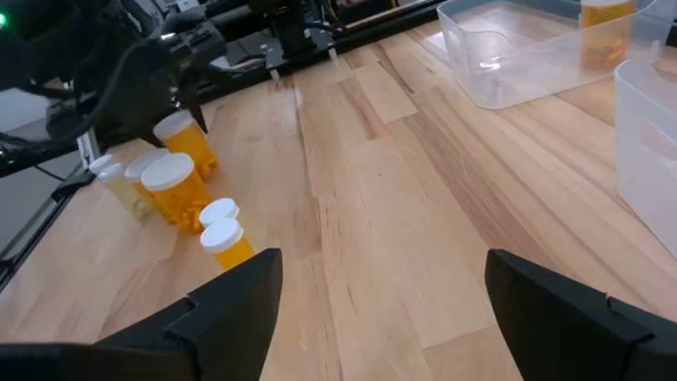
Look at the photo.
[request] how far is the small bottle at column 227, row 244 from the camera along each axis (x right, y down, z forward)? give three numbers in cm.
[reply] (-8.0, 2.9, 24.0)
